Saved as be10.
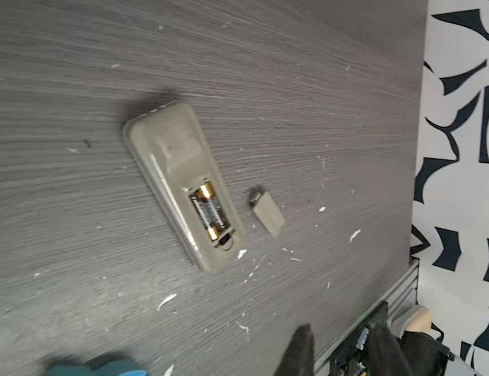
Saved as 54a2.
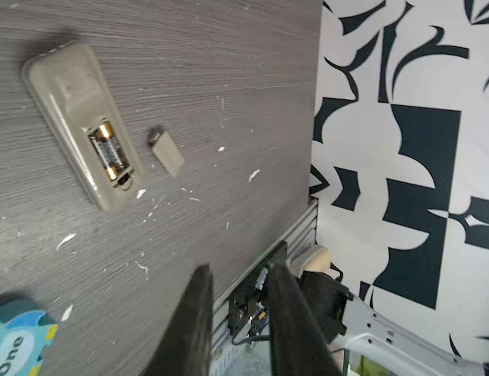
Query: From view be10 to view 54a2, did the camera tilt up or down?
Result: Down
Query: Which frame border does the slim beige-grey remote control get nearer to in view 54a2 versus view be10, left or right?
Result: Left
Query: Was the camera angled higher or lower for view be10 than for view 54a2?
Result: Higher
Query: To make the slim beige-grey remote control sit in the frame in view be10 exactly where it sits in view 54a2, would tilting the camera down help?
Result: Yes
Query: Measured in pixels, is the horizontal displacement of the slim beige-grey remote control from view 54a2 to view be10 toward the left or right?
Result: Right
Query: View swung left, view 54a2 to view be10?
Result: Yes
